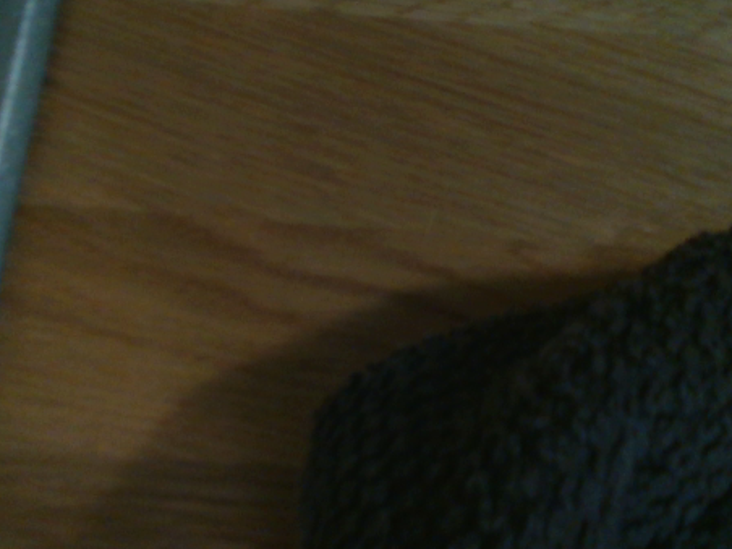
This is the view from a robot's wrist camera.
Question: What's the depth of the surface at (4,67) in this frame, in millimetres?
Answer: ~218 mm.

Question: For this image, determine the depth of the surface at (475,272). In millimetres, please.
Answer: ~220 mm.

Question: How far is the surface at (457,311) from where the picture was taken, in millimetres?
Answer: ~217 mm.

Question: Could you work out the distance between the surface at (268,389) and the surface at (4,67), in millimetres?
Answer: ~94 mm.

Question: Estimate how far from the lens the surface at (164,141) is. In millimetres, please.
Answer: ~225 mm.

